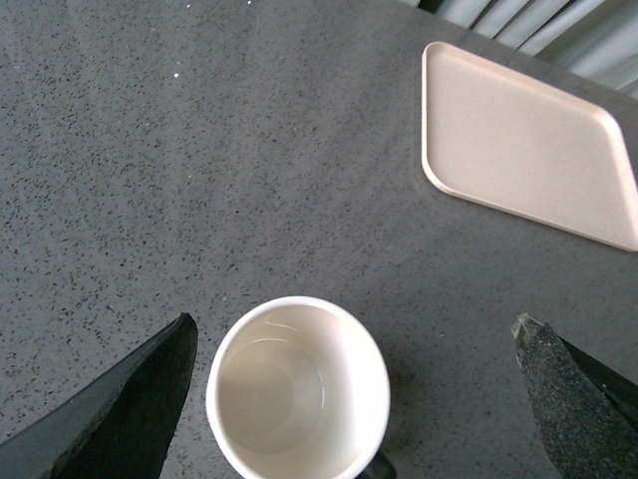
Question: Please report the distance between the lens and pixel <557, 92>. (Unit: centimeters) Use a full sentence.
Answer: Looking through the camera, pixel <557, 92> is about 52.9 cm away.

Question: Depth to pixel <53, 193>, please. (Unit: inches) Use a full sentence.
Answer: The distance from the camera to pixel <53, 193> is 10.8 in.

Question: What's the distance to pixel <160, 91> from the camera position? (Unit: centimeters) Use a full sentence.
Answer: Pixel <160, 91> sits 33.7 cm from the camera.

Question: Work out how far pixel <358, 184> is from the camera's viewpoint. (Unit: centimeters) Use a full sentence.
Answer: Pixel <358, 184> lies at roughly 36.6 cm from the camera.

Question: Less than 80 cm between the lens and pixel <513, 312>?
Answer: yes

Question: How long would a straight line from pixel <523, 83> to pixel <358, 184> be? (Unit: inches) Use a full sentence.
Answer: From pixel <523, 83> to pixel <358, 184> it is 12.7 in.

